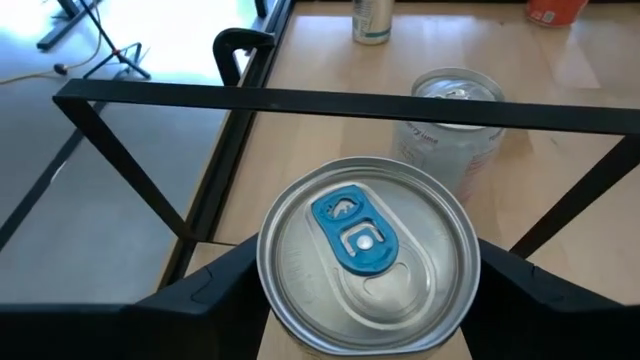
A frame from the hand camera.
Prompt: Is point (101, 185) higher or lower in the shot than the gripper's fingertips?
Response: higher

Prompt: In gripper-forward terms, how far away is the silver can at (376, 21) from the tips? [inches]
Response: 13.9 in

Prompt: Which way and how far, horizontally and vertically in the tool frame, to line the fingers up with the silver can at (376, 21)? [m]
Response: right: 0.056 m; up: 0.109 m

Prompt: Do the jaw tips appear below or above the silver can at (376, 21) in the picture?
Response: below

